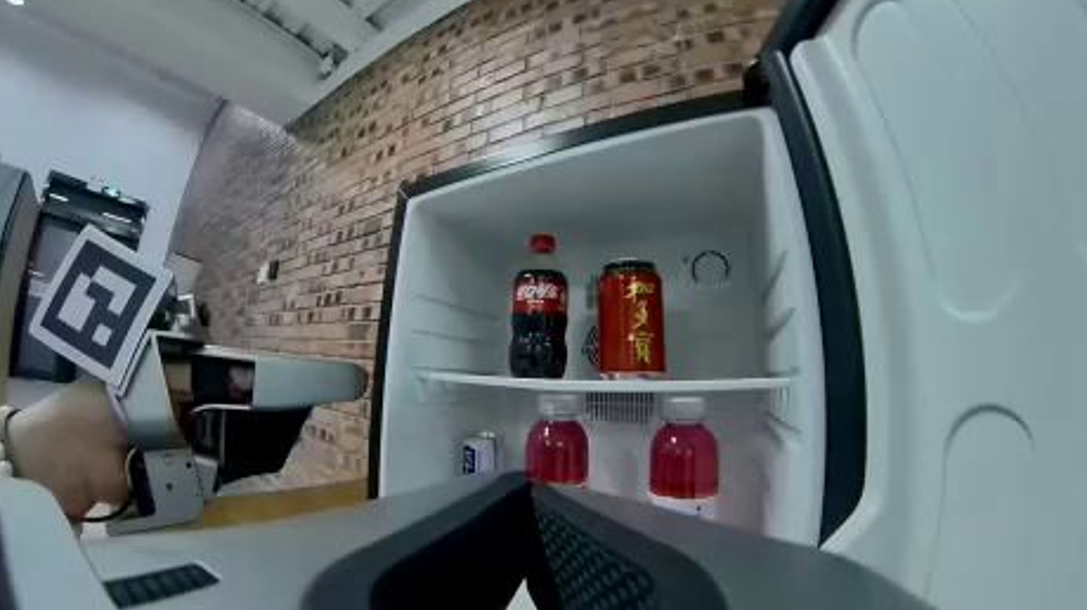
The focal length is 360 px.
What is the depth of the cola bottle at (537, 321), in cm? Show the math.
True span ≈ 15.5 cm
Opposite edges: (536, 377), (541, 235)
Span in pixels = sqrt((541 - 536)^2 + (377 - 235)^2) = 142 px
Depth = focal length * true span / span in pixels = 360 * 15.5 / 142 = 39.3 cm
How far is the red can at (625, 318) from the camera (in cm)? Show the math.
True span ≈ 6.1 cm
Opposite edges: (599, 318), (662, 318)
Span in pixels = 662 - 599 = 63 px
Depth = focal length * true span / span in pixels = 360 * 6.1 / 63 = 34.9 cm
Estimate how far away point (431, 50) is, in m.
1.212
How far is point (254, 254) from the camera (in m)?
1.661
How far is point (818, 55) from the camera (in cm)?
14.5
